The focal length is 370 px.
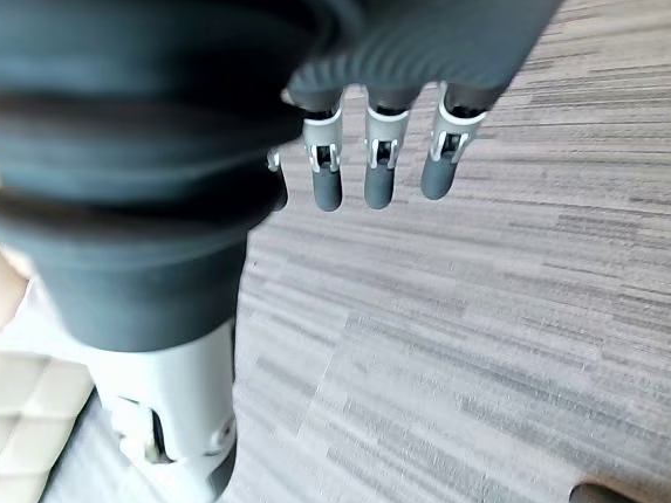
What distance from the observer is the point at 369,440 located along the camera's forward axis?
26.07 inches

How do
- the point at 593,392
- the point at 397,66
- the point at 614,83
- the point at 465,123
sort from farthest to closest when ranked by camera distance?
the point at 614,83 → the point at 593,392 → the point at 465,123 → the point at 397,66

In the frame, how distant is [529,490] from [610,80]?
707 mm

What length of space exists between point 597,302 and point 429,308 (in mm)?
249

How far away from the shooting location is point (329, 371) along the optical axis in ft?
2.476

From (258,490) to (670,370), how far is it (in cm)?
73.0

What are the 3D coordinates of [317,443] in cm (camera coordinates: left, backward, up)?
(3.4, -70.7, -38.2)

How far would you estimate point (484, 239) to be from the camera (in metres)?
0.709

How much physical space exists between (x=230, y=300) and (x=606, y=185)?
29.62 inches

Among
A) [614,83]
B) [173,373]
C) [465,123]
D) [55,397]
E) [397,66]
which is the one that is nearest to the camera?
[173,373]

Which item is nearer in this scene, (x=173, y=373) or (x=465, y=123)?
(x=173, y=373)

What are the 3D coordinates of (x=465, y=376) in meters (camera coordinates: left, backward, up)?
(-0.217, -0.628, -0.210)

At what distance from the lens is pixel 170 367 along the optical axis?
6.0 centimetres

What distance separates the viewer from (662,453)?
0.495m

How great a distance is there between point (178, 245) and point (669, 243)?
73.0 cm

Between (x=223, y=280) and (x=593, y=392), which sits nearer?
(x=223, y=280)

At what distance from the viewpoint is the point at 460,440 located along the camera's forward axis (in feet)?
1.951

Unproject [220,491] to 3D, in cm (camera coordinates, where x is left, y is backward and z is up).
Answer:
(2.9, -8.9, -6.2)

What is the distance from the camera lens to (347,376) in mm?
730

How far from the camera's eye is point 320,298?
0.839m

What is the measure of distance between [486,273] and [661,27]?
53.5 centimetres

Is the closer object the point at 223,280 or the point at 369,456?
the point at 223,280

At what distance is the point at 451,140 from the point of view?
15.2 cm
